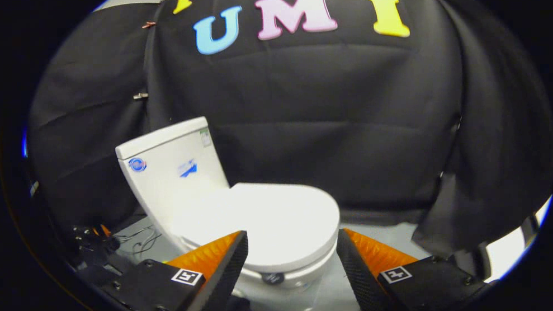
the small white toilet at (245, 216) / the tank at (169, 171) distance (centimetres): 27.6
lens-to-tank at (169, 171) distance (centimetres): 48.0
camera-nearest of the point at (171, 83) and the small white toilet at (245, 216): small white toilet at (245, 216)
depth to the point at (344, 166) (centimetres): 73.2
camera-to-point at (438, 129) distance (centimetres): 51.0
the point at (360, 42) z distance from camera (centimetres): 52.8
